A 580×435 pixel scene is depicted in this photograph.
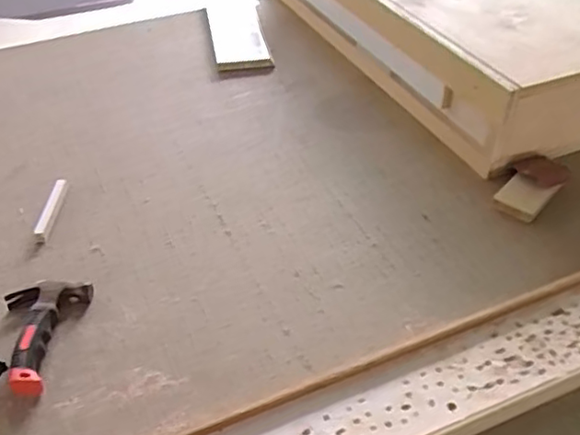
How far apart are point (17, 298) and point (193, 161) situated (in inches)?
14.22

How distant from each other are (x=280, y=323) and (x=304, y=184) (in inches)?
10.46

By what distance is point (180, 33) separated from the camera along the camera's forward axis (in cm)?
129.1

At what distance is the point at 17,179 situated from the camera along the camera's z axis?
0.973 metres

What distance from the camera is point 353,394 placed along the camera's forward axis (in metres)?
0.689

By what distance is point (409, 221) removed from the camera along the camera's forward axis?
3.012 ft

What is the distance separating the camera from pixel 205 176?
99.9cm

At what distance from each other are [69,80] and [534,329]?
91.7 cm

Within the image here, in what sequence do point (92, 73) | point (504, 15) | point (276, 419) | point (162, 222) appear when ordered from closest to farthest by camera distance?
point (276, 419) < point (162, 222) < point (504, 15) < point (92, 73)

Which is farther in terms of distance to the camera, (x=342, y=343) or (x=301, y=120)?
(x=301, y=120)

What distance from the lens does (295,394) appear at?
2.255ft

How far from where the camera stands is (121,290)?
0.820m

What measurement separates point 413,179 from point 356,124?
16.4cm

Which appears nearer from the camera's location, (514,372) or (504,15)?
(514,372)

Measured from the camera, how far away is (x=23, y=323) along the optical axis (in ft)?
2.494

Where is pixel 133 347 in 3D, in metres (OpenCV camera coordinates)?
(-0.189, 0.155, 0.748)

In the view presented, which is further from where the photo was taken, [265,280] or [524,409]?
[265,280]

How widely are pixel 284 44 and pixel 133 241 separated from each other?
25.07 inches

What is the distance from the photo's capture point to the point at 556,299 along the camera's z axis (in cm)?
78.7

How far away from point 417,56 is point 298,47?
0.267m

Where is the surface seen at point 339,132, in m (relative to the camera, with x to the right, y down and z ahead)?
(0.083, -0.146, 1.079)

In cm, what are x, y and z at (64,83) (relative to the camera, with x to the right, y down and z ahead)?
(-43.1, -25.7, 116.2)

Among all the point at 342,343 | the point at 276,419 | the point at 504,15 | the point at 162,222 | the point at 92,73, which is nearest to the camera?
the point at 276,419
